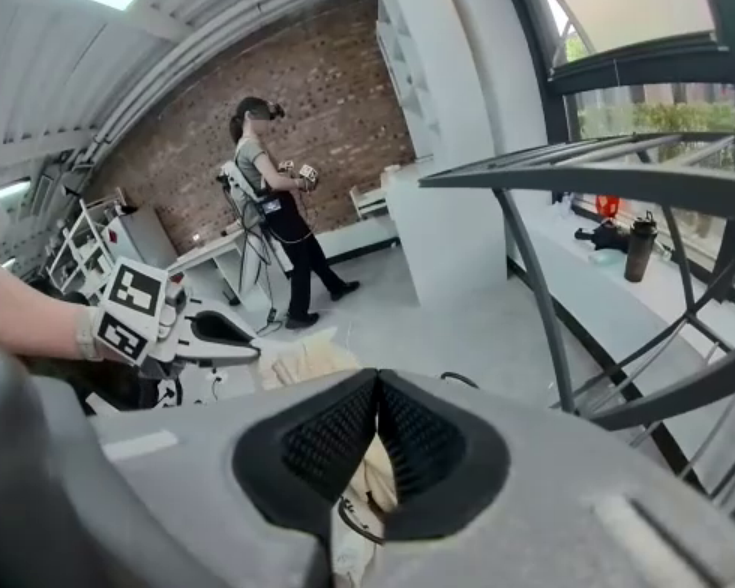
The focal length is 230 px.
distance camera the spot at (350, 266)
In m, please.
about 2.26m

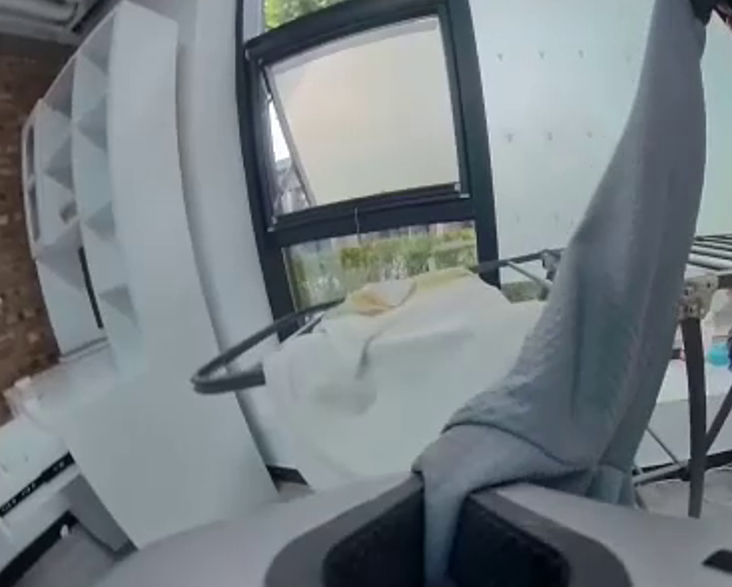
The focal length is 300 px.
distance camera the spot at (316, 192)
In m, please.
about 1.47m

